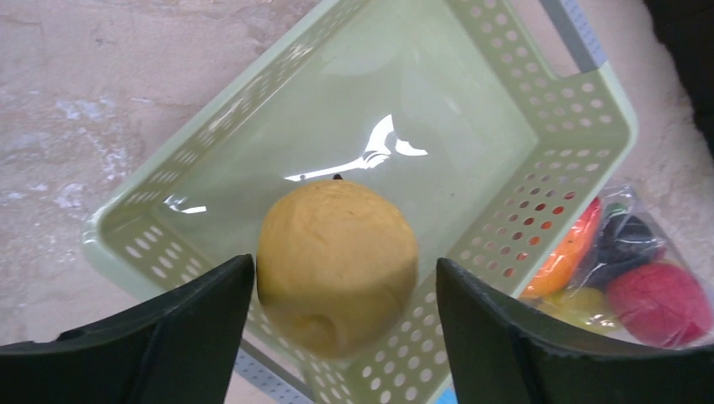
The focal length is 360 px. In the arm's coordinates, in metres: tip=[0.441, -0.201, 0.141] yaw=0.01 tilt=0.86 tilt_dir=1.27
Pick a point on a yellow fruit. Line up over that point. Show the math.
Yellow fruit: at (335, 260)
Where the gripper would land: (343, 263)
Gap right in the image ≈ -0.007 m
Gap up in the image ≈ 0.003 m
Image right, in the arm's axes = (cos(yaw), sin(yaw)) = (cos(0.01), sin(0.01)) = (1.000, 0.010)
Image up, in the arm's axes = (-sin(yaw), cos(yaw)) = (-0.010, 1.000)
Move = gap right × image right + gap up × image up = -0.007 × (1.000, 0.010) + 0.003 × (-0.010, 1.000) = (-0.007, 0.003) m
Target = tip + move = (0.441, -0.201) + (-0.007, 0.003) = (0.434, -0.198) m
Length of the move = √((-0.007)² + 0.003²) = 0.008 m
Lined up already (within 0.02 m)? 0.008 < 0.02, so yes
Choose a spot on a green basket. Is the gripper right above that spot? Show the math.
Green basket: at (418, 79)
Where the gripper would land: (343, 263)
Gap right in the image ≈ 0.095 m
Gap up in the image ≈ 0.118 m
Image right, in the arm's axes = (cos(yaw), sin(yaw)) = (cos(0.01), sin(0.01)) = (1.000, 0.010)
Image up, in the arm's axes = (-sin(yaw), cos(yaw)) = (-0.010, 1.000)
Move = gap right × image right + gap up × image up = 0.095 × (1.000, 0.010) + 0.118 × (-0.010, 1.000) = (0.094, 0.119) m
Target = tip + move = (0.441, -0.201) + (0.094, 0.119) = (0.535, -0.082) m
Length of the move = √(0.094² + 0.119²) = 0.152 m
Lined up (within 0.02 m)? 0.152 ≥ 0.02, so no
